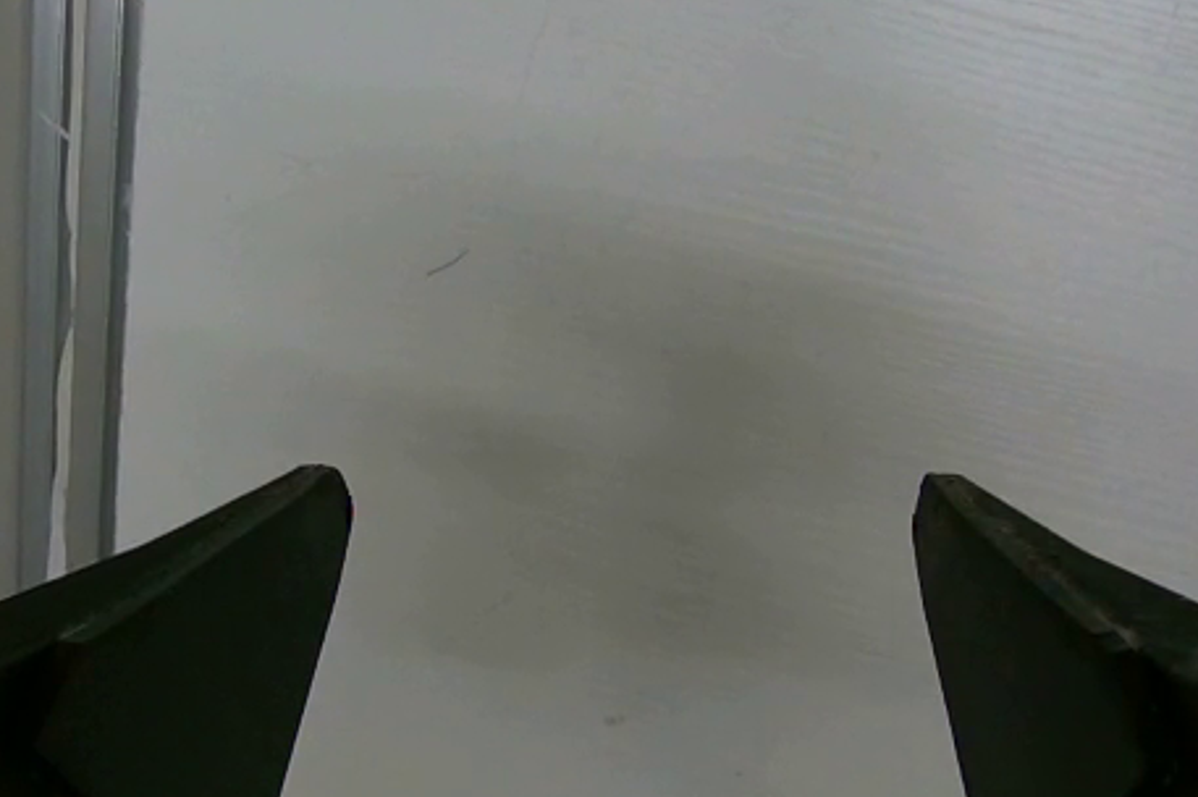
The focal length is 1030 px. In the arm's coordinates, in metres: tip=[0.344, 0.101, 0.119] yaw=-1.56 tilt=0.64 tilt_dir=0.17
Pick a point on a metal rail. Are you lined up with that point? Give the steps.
Metal rail: at (87, 137)
Going straight down, the gripper lands at: (697, 333)
Gap right in the picture ≈ -0.161 m
Gap up in the picture ≈ 0.047 m
Picture right, in the arm's axes = (cos(yaw), sin(yaw)) = (cos(-1.56), sin(-1.56)) = (0.011, -1.000)
Picture up, in the arm's axes = (-sin(yaw), cos(yaw)) = (1.000, 0.011)
Move = gap right * picture right + gap up * picture up = -0.161 * (0.011, -1.000) + 0.047 * (1.000, 0.011) = (0.045, 0.162) m
Goal = tip + move = (0.344, 0.101) + (0.045, 0.162) = (0.389, 0.263) m
Distance to move = sqrt(0.045^2 + 0.162^2) = 0.168 m
Lined up (within 0.02 m)? 0.168 >= 0.02, so no
